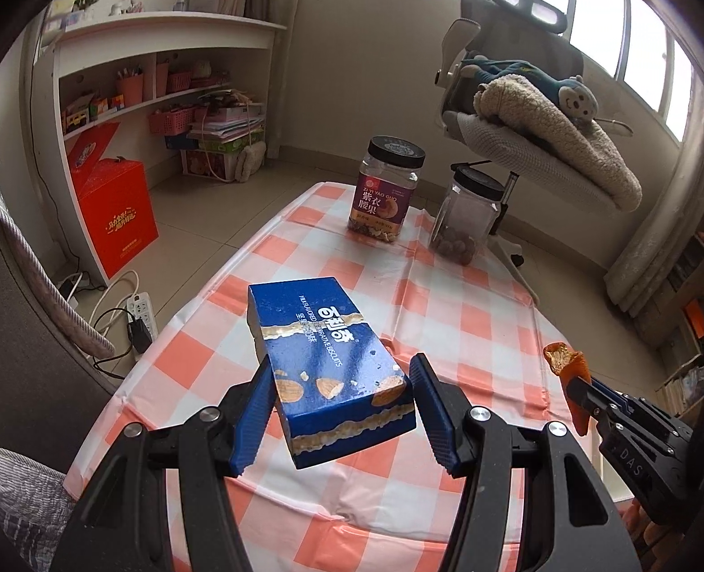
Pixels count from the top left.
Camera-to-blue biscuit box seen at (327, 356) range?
About 11.6 centimetres
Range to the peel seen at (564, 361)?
About 17.7 centimetres
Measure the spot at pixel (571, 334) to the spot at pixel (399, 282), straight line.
About 89.4 centimetres
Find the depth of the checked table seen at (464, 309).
About 40.8 centimetres
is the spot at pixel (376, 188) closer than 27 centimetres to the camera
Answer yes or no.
No
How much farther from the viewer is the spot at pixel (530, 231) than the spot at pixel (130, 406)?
About 101.9 centimetres
